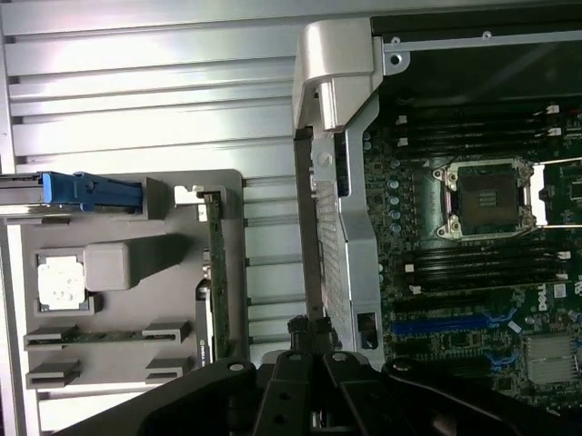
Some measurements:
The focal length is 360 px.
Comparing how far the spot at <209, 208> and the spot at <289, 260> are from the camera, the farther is the spot at <289, 260>.
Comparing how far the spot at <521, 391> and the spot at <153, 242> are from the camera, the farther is the spot at <521, 391>.
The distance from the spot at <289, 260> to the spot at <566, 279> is 10 inches.
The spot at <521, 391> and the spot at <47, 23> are 23 inches apart.
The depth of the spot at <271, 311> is 14 inches.
